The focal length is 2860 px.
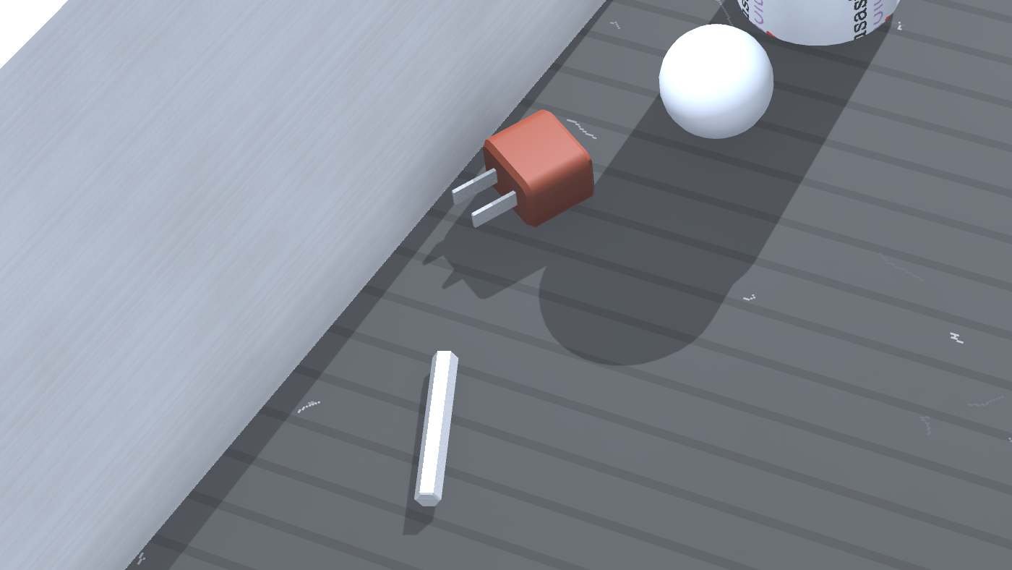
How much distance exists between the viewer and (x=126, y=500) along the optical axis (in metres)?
0.90

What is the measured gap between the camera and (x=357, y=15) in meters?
0.90

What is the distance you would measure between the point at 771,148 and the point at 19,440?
11.96 inches

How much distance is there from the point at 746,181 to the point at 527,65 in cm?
9.0

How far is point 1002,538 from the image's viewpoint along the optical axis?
891mm

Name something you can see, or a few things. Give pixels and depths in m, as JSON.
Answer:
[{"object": "charger", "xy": [532, 171], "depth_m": 0.971}]

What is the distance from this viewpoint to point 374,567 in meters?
0.91

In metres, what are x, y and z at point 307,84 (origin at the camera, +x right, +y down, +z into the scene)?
(-0.062, -0.062, 0.889)

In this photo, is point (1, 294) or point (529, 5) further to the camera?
point (529, 5)

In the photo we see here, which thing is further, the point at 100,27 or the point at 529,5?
the point at 529,5

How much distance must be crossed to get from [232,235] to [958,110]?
0.898 ft

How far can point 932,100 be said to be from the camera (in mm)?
1007

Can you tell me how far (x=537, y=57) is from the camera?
1021 mm

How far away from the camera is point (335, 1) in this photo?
0.88m

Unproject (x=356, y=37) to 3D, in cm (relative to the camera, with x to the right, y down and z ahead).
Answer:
(-4.7, -7.8, 90.4)

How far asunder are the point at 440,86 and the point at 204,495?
0.16 m

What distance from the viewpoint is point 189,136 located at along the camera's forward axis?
84.2cm

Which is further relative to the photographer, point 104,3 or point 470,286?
point 470,286
